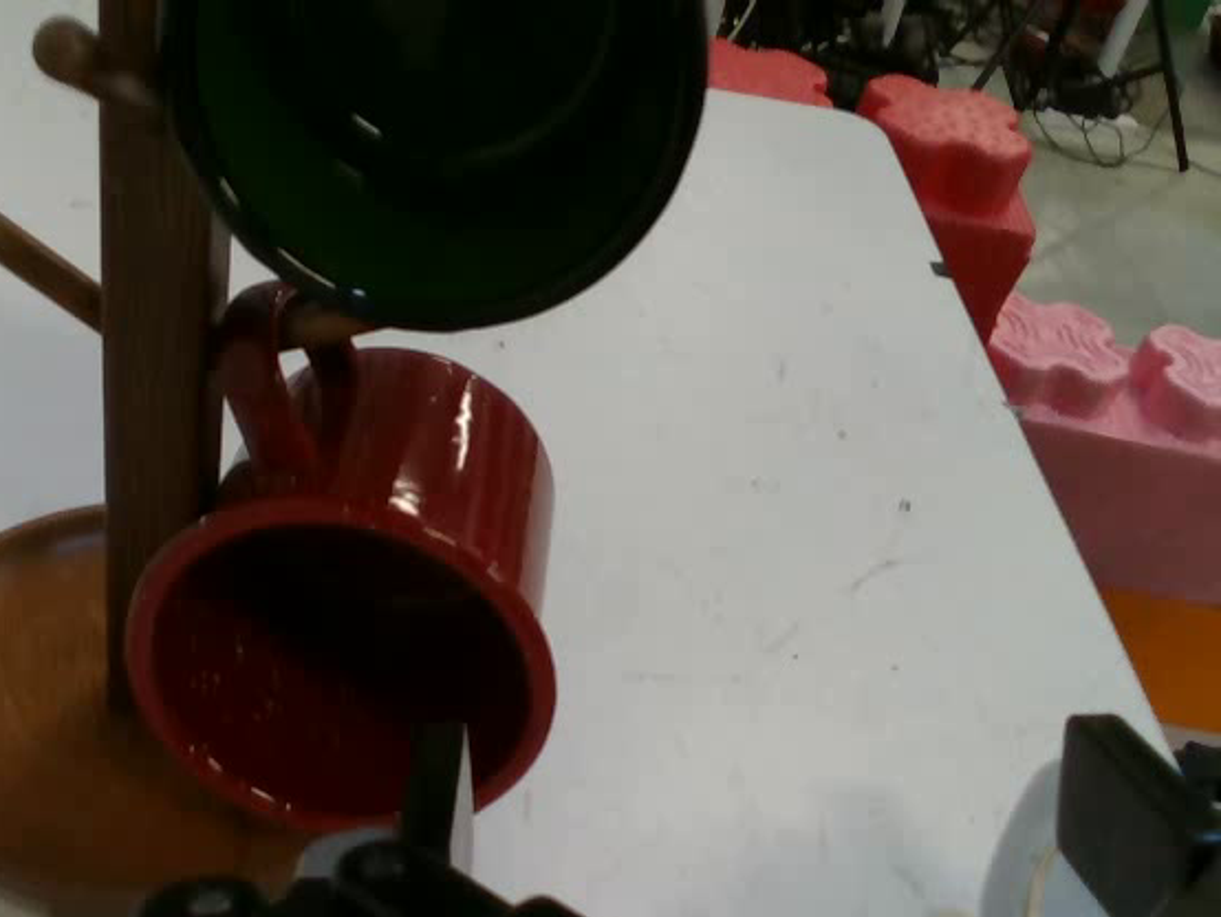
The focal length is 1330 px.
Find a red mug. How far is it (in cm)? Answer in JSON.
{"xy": [351, 605], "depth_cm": 39.4}
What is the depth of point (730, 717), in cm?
43.9
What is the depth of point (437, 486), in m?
0.299
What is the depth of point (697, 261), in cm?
67.5
